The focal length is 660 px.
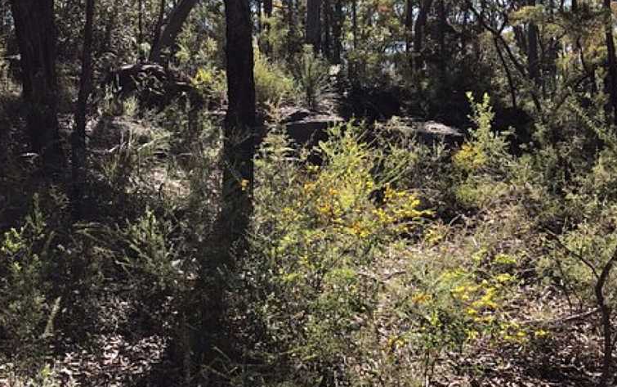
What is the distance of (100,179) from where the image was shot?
6406mm

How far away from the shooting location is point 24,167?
6827 mm

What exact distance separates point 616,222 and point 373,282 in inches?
94.6

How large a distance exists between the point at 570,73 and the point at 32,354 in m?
9.60

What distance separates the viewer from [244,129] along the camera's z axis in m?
5.48

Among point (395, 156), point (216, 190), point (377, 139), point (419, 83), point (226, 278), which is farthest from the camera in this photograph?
point (419, 83)

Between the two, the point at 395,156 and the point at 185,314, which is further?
the point at 395,156

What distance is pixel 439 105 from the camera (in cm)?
1080

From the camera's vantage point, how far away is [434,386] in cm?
382

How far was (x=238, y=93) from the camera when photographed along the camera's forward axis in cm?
562

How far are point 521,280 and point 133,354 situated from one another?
2968 millimetres

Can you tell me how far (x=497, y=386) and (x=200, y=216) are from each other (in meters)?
2.20

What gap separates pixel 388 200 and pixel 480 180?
261 cm

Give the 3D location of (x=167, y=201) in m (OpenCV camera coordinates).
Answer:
(-1.07, 0.06, 4.98)

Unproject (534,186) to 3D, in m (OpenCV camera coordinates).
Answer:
(2.27, -0.07, 6.61)

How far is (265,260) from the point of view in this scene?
3.93 metres

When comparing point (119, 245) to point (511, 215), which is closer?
point (119, 245)

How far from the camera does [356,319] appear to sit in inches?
156

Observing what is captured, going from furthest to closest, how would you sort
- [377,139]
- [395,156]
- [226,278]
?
[377,139] → [395,156] → [226,278]

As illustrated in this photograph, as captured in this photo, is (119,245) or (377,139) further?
(377,139)

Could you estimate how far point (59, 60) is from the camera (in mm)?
11571

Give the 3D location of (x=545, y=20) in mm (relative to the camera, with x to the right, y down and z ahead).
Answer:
(2790, -2040, 7741)

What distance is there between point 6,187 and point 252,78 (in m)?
2.73
